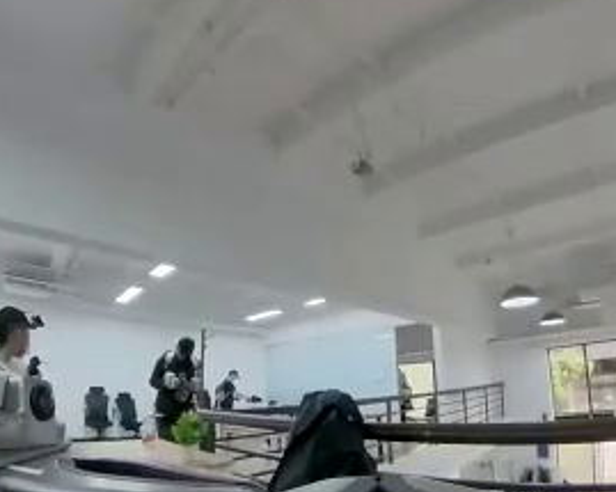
From where the picture was taken, the surface at (x=324, y=143) is about 334 cm away.
The distance of the surface at (x=138, y=204) from the surface at (x=562, y=239) is about 493 cm.
Measured from the camera, the surface at (x=578, y=49) is 206 cm away.
The distance from the camera to the surface at (x=287, y=101) is 287 cm.
Measured from the camera, the surface at (x=562, y=239) is 396 cm away.
In camera coordinates, the surface at (x=566, y=170) has a depth of 321 cm.
